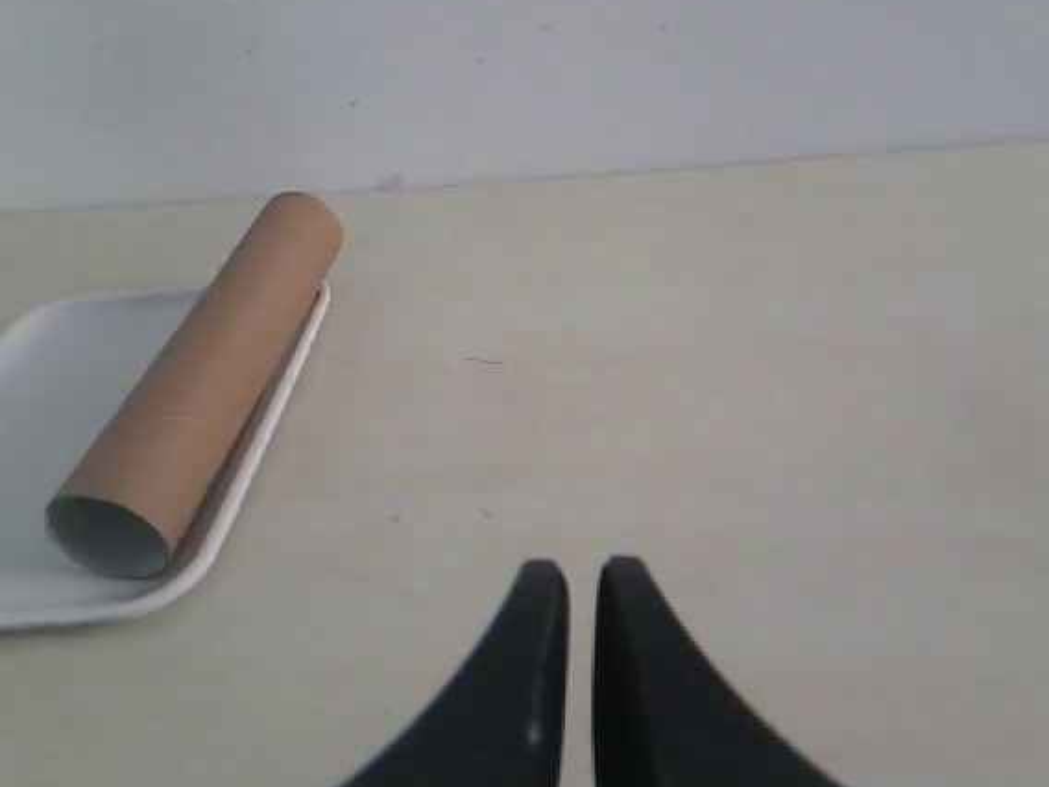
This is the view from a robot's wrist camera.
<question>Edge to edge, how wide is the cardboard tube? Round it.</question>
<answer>I'd say 2in.</answer>
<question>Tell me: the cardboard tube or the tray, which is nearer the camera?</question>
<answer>The closer one is the cardboard tube.</answer>
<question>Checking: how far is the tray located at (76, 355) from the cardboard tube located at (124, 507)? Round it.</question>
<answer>My estimate is 9in.</answer>
